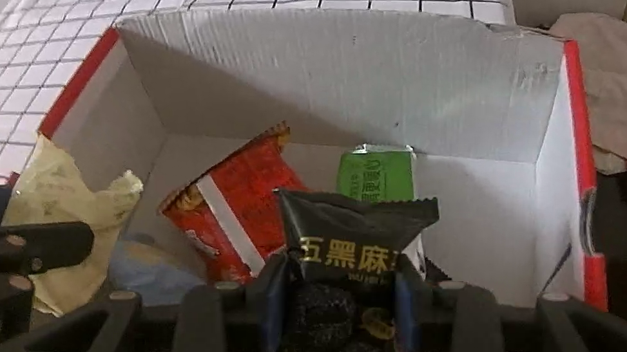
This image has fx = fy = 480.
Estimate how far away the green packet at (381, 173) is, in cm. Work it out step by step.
Actual span ≈ 4.5 cm
Endpoints: (337, 172), (413, 175)
Span in the image = √((413 − 337)² + (175 − 172)²) = 76 px
Distance from the camera = focal length × actual span ÷ span in the image = 480 × 4.5 ÷ 76 = 28.4 cm
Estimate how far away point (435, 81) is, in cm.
26.6
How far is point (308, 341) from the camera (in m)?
0.119
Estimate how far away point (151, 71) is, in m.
0.306
